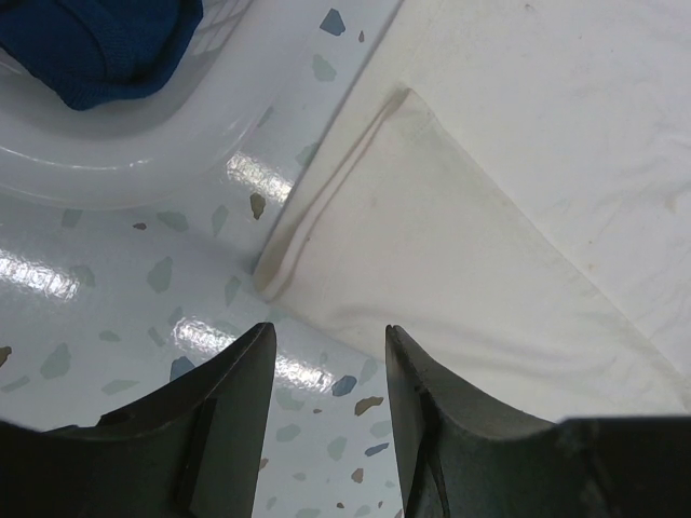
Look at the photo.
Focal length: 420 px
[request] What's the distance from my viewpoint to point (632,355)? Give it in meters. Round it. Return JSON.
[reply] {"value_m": 0.35}
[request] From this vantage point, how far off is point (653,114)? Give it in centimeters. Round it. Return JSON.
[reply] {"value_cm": 29}
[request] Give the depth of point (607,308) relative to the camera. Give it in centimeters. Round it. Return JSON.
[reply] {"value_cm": 32}
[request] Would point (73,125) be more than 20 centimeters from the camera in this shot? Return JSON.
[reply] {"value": false}
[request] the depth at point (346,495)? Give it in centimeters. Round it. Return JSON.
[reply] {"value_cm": 26}
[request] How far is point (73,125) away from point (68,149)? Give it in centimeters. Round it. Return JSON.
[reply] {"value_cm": 1}
